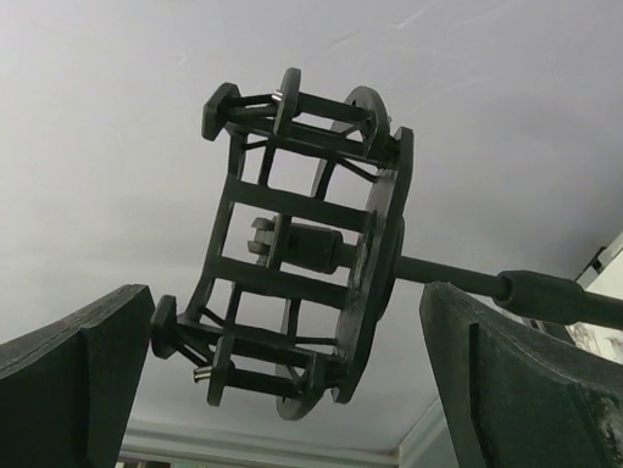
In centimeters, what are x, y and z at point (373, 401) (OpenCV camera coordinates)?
(7.2, 19.4, 55.3)

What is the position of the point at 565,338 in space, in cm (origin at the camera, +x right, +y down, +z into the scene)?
(20.8, 8.5, 39.2)

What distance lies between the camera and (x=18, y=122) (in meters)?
0.333

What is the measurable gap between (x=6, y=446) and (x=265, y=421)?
52.7 cm

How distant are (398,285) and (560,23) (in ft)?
0.794

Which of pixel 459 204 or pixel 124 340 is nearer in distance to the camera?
pixel 124 340

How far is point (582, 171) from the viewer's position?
36.9 cm

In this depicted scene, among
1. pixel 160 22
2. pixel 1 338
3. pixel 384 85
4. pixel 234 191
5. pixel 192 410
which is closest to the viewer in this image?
pixel 234 191

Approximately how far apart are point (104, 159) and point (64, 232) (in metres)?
0.085

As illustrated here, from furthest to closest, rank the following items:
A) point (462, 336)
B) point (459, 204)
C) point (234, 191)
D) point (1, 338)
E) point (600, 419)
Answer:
point (1, 338), point (459, 204), point (234, 191), point (462, 336), point (600, 419)

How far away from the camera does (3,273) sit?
420 millimetres

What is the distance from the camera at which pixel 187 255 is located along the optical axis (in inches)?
16.13

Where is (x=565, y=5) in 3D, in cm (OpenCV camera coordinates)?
(15.7, -14.2, 29.5)

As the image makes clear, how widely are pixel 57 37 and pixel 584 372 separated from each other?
336 millimetres

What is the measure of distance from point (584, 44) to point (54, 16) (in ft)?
1.107

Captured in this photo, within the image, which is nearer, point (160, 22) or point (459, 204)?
point (160, 22)

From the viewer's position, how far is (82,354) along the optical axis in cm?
10.1

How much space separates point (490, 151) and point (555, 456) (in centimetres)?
31.4

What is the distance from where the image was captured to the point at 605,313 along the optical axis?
0.815 ft

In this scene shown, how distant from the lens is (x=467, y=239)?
40.8 centimetres

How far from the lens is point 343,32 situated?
30.1cm

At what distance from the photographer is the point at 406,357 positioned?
1.660ft

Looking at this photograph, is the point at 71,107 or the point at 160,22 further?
the point at 71,107
